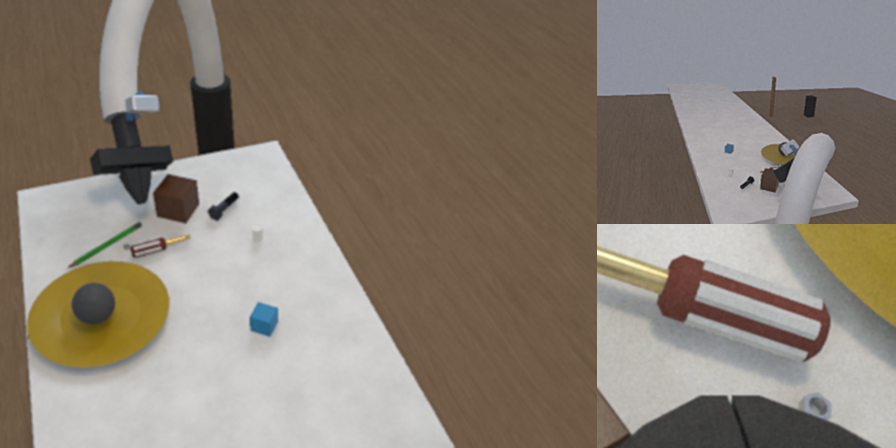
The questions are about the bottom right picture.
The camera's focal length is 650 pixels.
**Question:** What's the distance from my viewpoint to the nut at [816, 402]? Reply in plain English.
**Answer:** Around 22.3 centimetres.

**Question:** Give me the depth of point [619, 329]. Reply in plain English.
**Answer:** That's 21.1 centimetres.

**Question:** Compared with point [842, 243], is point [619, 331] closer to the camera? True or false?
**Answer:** true

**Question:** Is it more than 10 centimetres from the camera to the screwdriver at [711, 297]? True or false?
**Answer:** true

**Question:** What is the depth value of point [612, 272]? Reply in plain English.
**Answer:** 20.7 centimetres, roughly.

